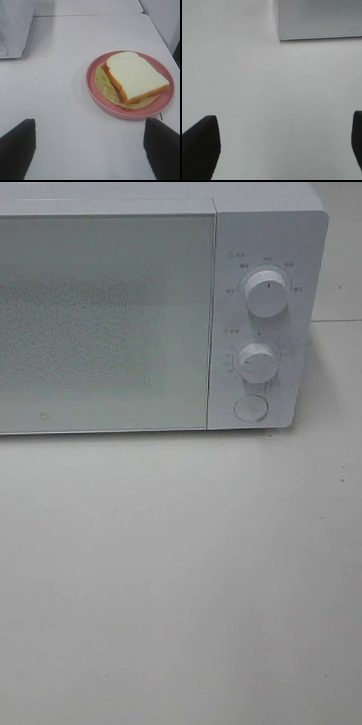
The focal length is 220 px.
(1) Must the jaws be moved left so they line up with the microwave near (352, 5)?
Solution: No.
(2) If the hand keeps moving straight where it points, how far until the fingertips are level with the microwave near (352, 5)? No need to be exact.
Solution: 39 cm.
